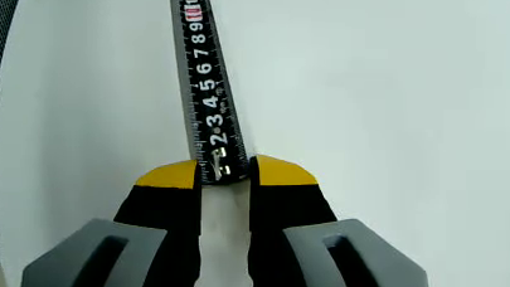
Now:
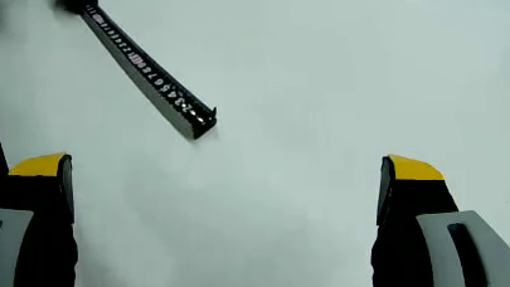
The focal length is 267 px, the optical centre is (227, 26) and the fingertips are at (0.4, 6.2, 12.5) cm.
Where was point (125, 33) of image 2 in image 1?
out of view
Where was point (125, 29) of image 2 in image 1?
out of view
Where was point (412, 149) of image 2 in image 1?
out of view
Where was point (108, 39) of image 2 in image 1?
out of view
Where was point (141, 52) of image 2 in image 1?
[205, 5]
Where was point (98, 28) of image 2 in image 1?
out of view
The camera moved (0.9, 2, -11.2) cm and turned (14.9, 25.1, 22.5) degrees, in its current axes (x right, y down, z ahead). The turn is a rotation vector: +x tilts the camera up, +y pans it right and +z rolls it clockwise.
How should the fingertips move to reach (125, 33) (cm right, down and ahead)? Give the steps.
Same point in image 1: out of view, so can't triangulate
Depth by eye ≈ 27.6 cm
Right of the camera ≈ -11.1 cm
Down from the camera ≈ 0.8 cm
Offset = (right, down, depth) − fingertips = (-11.1, 0.8, 27.6) − (0.4, 6.2, 12.5) = (-11.5, -5.4, 15.1) cm
If I closed now, would that point be between the fingertips? no
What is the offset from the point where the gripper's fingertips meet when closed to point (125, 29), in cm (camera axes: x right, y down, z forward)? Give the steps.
Same point in image 1: out of view, so can't triangulate
Depth by eye ≈ 29.3 cm
Right of the camera ≈ -11.8 cm
Down from the camera ≈ 0.4 cm
Offset = (right, down, depth) − fingertips = (-11.8, 0.4, 29.3) − (0.4, 6.2, 12.5) = (-12.2, -5.8, 16.8) cm
If I closed now, would that point be between the fingertips? no
